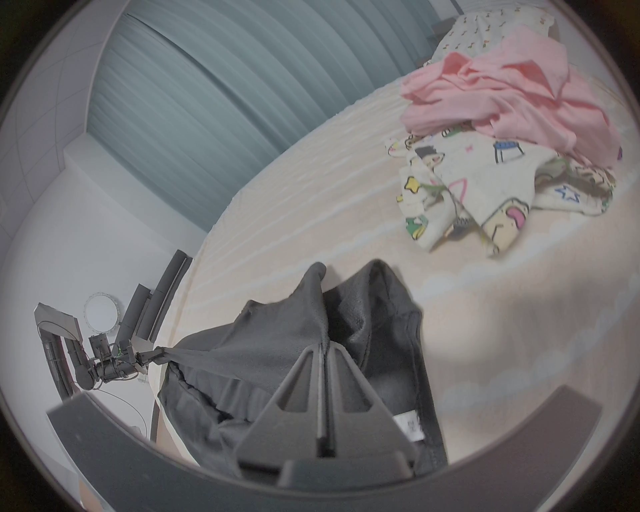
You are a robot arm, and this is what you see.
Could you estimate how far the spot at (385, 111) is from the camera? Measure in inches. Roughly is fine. It's roughly 15 inches from the lens.
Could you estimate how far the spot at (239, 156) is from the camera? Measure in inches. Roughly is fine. It's roughly 54 inches from the lens.
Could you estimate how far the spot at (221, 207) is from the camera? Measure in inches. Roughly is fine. It's roughly 74 inches from the lens.
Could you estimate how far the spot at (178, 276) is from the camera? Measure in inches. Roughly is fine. It's roughly 70 inches from the lens.
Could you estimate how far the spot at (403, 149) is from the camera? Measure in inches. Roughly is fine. It's roughly 9 inches from the lens.
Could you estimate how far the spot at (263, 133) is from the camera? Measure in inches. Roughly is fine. It's roughly 47 inches from the lens.
